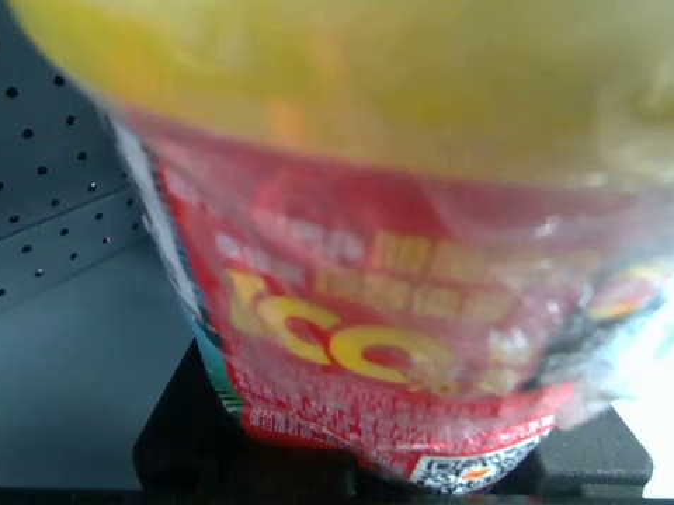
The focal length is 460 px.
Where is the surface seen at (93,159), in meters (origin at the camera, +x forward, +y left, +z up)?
(0.313, 0.168, 0.065)

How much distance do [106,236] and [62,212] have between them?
0.038 m

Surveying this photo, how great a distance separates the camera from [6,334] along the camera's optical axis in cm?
31.3

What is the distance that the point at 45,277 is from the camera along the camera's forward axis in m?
0.320

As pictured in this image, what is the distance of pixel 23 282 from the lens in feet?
1.016

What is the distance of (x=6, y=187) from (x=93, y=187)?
56 mm

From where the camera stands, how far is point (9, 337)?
0.314 meters

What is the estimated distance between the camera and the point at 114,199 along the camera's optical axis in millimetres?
338

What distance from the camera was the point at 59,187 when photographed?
0.994 feet

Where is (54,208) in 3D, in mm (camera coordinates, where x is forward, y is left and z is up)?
(306, 192, 30)

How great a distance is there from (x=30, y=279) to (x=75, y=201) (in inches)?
2.48

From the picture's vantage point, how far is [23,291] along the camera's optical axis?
0.312m

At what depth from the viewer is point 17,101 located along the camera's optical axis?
26.3cm

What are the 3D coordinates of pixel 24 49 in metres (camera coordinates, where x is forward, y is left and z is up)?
(0.254, 0.177, 0.115)

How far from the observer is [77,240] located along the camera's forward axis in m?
0.328
